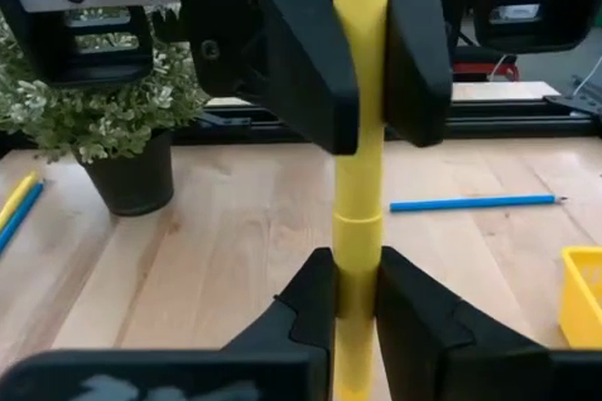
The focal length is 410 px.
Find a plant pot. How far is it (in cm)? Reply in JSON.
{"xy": [133, 182], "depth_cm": 35.3}
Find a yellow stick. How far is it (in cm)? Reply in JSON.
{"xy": [29, 179], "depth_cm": 42.3}
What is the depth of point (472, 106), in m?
0.537
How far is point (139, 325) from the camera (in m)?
0.285
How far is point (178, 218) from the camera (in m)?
0.383
